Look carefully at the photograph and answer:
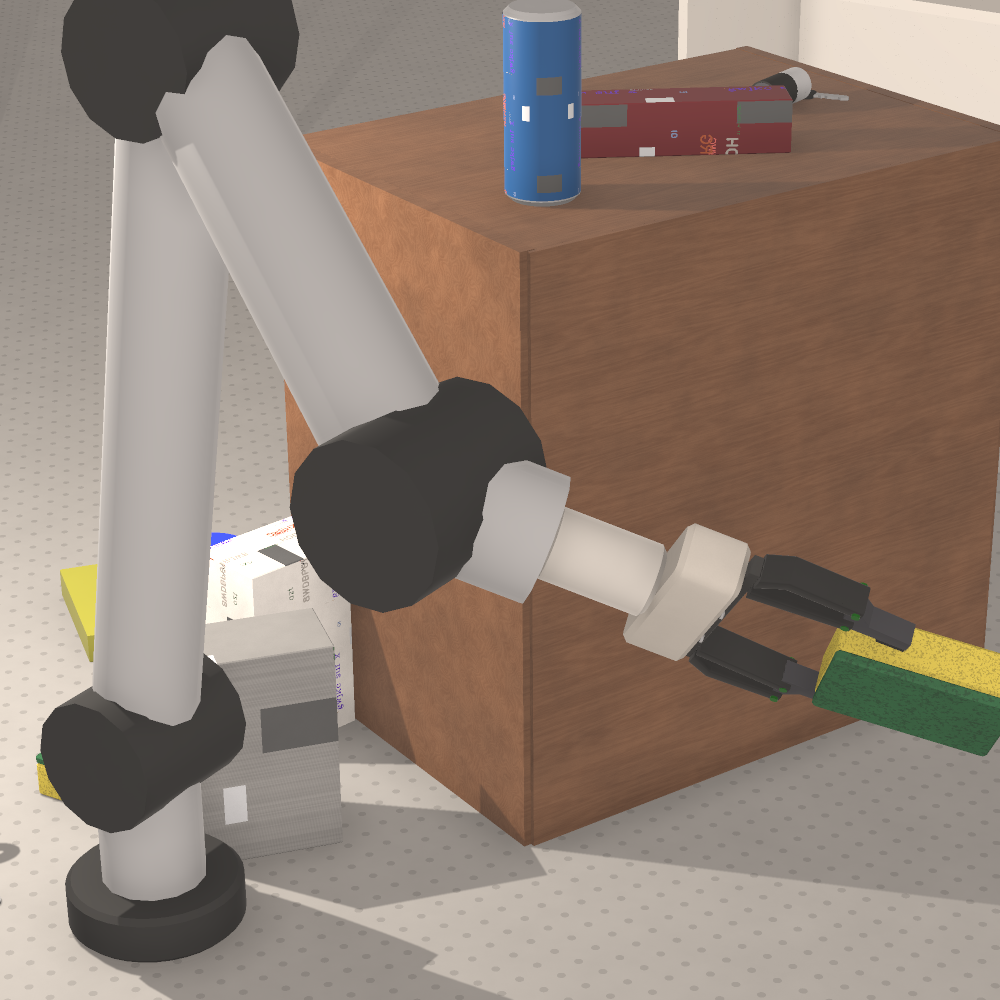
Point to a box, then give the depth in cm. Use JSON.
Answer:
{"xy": [280, 737], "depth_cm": 180.4}

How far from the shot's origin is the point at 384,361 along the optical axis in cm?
133.1

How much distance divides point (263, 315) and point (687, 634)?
0.932 ft

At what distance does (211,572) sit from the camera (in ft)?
6.35

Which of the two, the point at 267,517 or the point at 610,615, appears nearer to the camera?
the point at 610,615

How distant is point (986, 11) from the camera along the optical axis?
294.6 cm

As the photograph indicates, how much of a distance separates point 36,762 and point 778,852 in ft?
1.89

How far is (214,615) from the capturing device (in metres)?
1.95

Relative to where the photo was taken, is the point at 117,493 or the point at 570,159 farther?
the point at 570,159

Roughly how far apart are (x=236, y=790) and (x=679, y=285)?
0.47 meters

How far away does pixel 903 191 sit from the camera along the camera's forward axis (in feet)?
6.03

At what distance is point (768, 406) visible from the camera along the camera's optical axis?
6.018 feet

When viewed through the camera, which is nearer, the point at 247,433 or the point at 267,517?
the point at 267,517

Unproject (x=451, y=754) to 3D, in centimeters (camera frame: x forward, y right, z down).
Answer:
(190.5, -3.6, 19.0)

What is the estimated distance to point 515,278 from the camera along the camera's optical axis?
167.2 cm

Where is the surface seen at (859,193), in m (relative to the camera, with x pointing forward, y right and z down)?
(1.814, 0.256, -0.218)

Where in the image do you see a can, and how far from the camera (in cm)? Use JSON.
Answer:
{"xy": [542, 101], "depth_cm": 171.4}

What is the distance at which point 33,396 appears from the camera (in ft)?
8.69

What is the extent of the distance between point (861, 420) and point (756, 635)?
0.18 m
